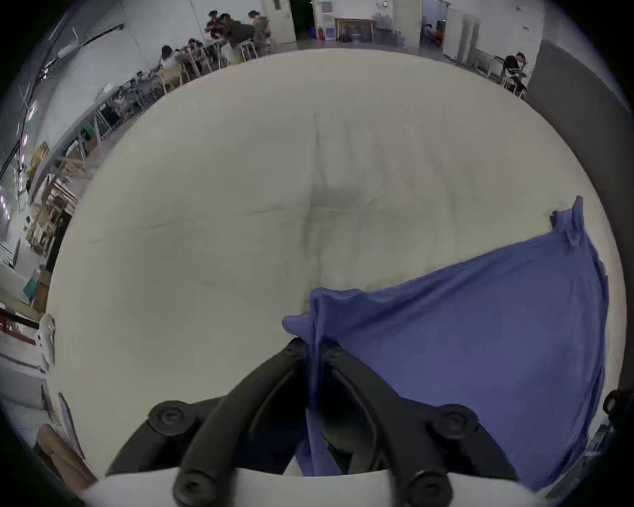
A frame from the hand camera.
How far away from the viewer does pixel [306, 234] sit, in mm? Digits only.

162

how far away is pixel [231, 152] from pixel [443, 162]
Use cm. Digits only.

26.3

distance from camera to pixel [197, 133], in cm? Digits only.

26.6

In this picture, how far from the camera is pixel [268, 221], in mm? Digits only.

168

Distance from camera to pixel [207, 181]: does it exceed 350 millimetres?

No

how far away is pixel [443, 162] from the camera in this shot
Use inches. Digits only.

7.2

